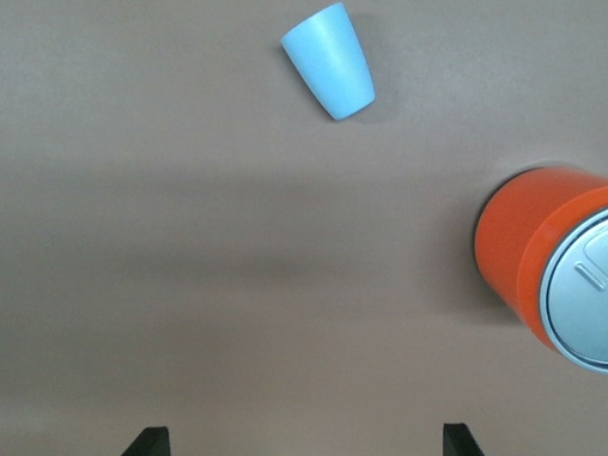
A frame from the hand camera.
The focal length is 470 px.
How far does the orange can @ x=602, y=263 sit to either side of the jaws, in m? Roughly 0.242 m right.
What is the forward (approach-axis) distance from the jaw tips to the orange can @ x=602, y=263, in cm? 23.7 cm forward.
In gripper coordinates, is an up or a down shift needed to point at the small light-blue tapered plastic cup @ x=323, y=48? The gripper should go up.
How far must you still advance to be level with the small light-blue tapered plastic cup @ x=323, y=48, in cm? 34.7 cm in the pointing direction.
